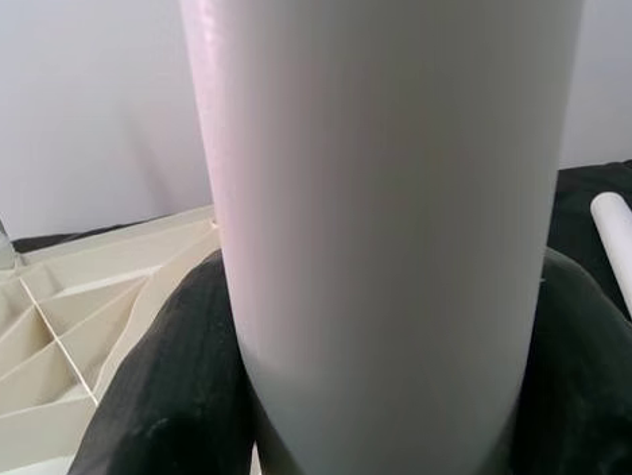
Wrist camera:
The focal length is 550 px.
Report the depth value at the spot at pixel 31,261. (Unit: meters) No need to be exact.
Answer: 0.54 meters
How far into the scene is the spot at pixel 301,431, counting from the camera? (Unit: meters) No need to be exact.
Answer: 0.06 meters
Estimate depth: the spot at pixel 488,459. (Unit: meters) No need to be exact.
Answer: 0.06 meters
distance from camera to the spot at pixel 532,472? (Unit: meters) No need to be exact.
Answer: 0.06 meters
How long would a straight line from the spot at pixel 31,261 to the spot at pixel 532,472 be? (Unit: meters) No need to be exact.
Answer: 0.56 meters
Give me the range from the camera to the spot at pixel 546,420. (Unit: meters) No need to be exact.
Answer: 0.06 meters
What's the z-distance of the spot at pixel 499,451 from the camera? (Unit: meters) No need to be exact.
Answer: 0.07 meters
